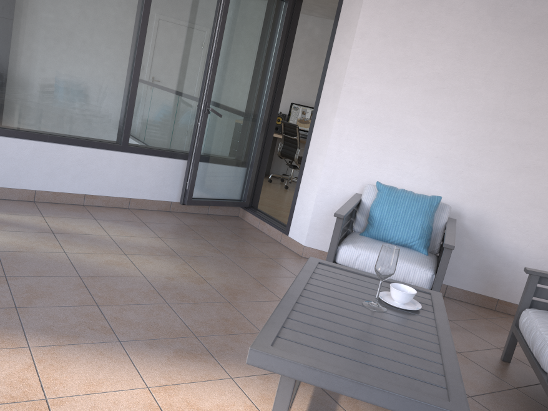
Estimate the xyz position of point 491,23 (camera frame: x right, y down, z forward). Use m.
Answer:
(1.60, -1.34, 4.11)

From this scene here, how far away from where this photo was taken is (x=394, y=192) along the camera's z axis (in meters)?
4.07

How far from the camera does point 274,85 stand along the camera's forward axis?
5.33 m

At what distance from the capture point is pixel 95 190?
4.78 metres

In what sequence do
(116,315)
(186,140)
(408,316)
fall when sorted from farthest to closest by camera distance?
(186,140) → (116,315) → (408,316)

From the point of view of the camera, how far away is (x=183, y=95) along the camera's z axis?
5021 mm

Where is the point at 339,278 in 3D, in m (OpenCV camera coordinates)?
(0.32, 0.36, 2.73)

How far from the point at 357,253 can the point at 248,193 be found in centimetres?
192

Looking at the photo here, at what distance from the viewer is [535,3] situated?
4033mm

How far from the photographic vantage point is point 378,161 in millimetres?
4436

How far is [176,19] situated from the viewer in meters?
4.80

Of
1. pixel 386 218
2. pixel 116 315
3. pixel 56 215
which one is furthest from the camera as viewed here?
pixel 56 215

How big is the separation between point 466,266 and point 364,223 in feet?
3.05

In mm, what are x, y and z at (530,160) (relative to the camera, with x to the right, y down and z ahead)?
(1927, -335, 4191)

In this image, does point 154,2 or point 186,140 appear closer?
point 154,2

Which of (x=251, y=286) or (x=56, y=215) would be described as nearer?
(x=251, y=286)

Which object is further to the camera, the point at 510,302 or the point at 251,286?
the point at 510,302

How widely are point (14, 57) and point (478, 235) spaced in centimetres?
384

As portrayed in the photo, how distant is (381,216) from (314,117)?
3.75 ft

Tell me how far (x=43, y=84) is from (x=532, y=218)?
395 centimetres

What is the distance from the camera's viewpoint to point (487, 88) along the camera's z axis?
4181 millimetres

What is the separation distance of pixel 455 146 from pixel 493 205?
1.79 ft

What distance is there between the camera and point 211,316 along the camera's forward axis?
3.11 m
